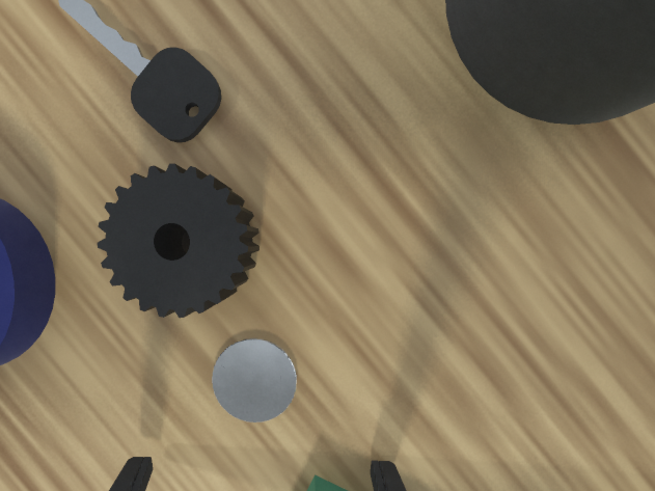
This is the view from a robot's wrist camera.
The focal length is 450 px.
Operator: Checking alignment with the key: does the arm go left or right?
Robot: Left for the key.
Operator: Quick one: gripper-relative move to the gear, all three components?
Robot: The gear is 1.0 inches to the left, 2.7 inches up and 0.3 inches forward.
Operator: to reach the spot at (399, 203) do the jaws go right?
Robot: Yes.
